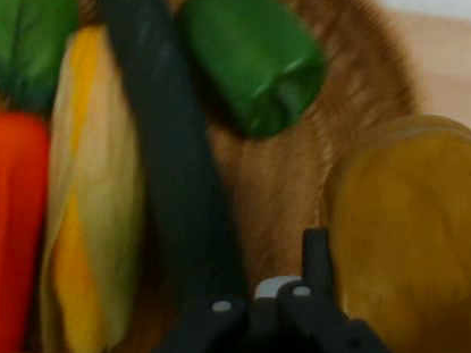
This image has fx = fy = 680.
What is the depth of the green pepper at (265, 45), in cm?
37.5
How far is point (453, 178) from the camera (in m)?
0.174
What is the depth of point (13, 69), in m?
0.357
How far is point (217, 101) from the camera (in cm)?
42.5
